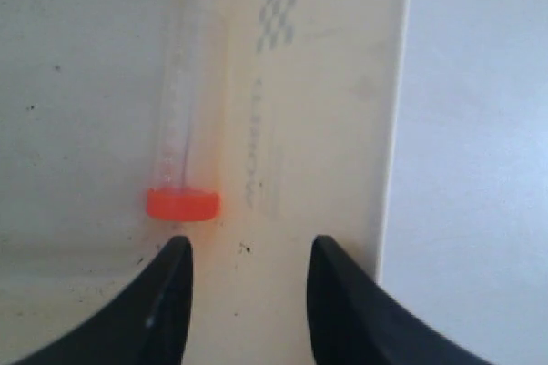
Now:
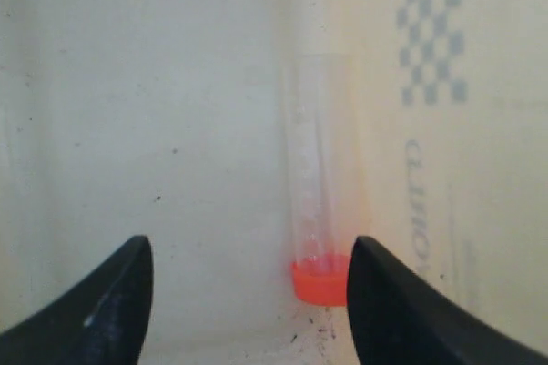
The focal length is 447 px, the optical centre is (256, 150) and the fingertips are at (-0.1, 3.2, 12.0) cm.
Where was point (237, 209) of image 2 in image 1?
[107, 131]
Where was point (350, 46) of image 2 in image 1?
[228, 10]
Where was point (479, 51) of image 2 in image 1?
[304, 3]
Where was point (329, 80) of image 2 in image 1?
[208, 35]
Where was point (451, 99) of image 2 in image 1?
[284, 42]
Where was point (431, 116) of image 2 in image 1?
[272, 58]
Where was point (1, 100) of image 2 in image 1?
out of view
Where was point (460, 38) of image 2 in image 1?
out of view
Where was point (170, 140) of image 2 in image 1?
[55, 56]
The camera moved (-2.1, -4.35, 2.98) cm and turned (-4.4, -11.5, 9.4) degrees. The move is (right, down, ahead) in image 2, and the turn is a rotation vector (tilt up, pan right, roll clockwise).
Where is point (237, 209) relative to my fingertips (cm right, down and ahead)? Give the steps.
Match in image 1: (107, 131)
Lens distortion: small
Without the rotation = (107, 131) rotated by (4.4, 11.5, -9.4) degrees = (197, 115)
Parallax in y = 115 - 209 = -94 px
Pixels from centre = 115 - 150 = -35 px
Depth = (focal length * move down - pixels from centre * move ahead) / parallax = (447 * (-4.35) - (-35) * 2.98) / (-94) = (-1944.45 - (-104.3)) / (-94) = -1840.15 / (-94) = 19.6 cm
Right of the camera = (x - centre x) * depth / focal length = (237 - 256) * 19.6 / 447 = -0.8 cm
Down from the camera = (y - centre y) * depth / focal length = (209 - 150) * 19.6 / 447 = 2.6 cm
From the fingertips = (right, down, depth) - fingertips = (-0.8, 2.6, 19.6) - (-0.1, 3.2, 12.0) = (-0.7, -0.6, 7.6) cm
Between the fingers? no
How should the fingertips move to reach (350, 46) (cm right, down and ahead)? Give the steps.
Match in image 1: (228, 10)
Lens distortion: small
Without the rotation = (228, 10) rotated by (4.4, 11.5, -9.4) degrees = (292, -30)
Parallax in y = -30 - 46 = -76 px
Pixels from centre = -30 - 150 = -180 px
Depth = (focal length * move down - pixels from centre * move ahead) / parallax = (447 * (-4.35) - (-180) * 2.98) / (-76) = (-1944.45 - (-536.4)) / (-76) = -1408.05 / (-76) = 18.5 cm
Right of the camera = (x - centre x) * depth / focal length = (350 - 256) * 18.5 / 447 = 3.9 cm
Down from the camera = (y - centre y) * depth / focal length = (46 - 150) * 18.5 / 447 = -4.3 cm
From the fingertips = (right, down, depth) - fingertips = (3.9, -4.3, 18.5) - (-0.1, 3.2, 12.0) = (4.0, -7.5, 6.5) cm
Between the fingers? no
